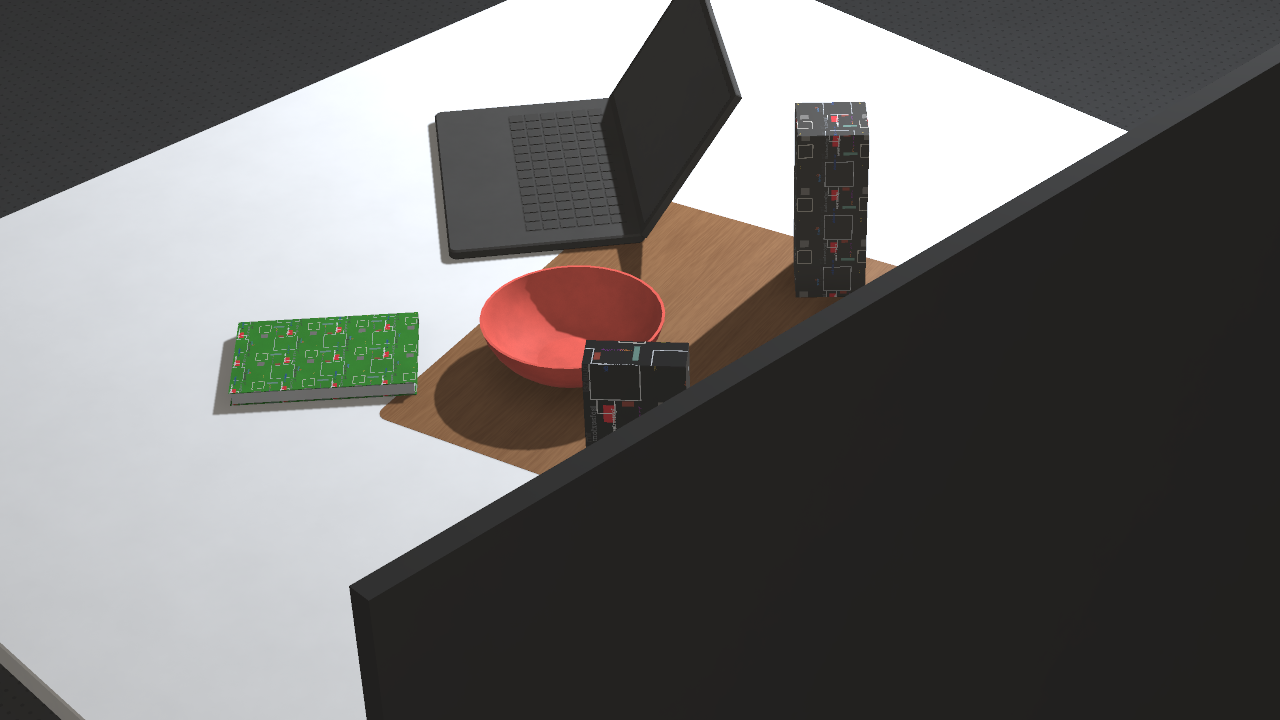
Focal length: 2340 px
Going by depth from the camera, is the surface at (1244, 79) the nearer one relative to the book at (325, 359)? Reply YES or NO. YES
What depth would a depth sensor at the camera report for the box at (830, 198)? 7.9 ft
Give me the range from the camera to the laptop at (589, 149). 9.0 ft
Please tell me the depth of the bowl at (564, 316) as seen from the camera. 8.0 ft
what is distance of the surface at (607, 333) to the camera 8.0 ft
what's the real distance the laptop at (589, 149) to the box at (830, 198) 1.4 ft
